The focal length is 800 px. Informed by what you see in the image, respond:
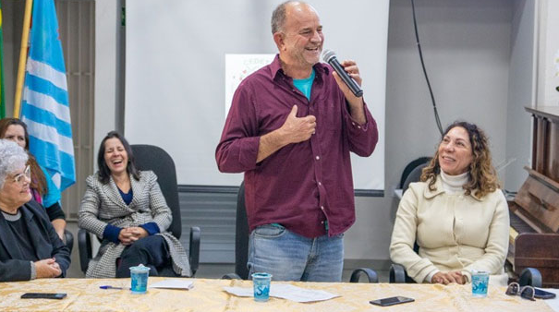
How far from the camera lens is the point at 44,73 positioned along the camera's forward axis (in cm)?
451

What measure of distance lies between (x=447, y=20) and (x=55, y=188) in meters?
3.11

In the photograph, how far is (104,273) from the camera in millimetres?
3974

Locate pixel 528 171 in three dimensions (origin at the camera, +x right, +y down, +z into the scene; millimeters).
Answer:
(1446, 88, 4639)

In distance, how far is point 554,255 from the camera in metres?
3.87

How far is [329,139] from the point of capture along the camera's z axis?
280cm

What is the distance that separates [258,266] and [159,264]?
4.43ft

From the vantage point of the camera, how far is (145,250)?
395 centimetres

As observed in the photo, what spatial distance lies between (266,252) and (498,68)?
12.2ft

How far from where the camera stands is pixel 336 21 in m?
5.33

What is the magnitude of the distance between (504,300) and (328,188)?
691 millimetres

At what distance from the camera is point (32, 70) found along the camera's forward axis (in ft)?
14.8

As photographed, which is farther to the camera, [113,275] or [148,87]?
[148,87]

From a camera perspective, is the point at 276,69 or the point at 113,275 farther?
the point at 113,275

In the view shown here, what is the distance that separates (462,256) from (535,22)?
8.42ft

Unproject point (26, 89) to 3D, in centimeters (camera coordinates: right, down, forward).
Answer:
(-141, -37, 452)

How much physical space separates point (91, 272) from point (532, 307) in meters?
2.30

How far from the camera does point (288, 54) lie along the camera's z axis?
2.77 m

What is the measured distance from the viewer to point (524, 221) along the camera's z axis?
4288mm

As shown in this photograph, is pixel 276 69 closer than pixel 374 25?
Yes

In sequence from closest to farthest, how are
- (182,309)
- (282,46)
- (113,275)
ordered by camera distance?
(182,309), (282,46), (113,275)

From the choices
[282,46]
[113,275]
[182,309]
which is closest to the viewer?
[182,309]

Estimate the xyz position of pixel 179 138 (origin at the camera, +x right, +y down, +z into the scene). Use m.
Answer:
(-0.67, -0.12, 5.38)
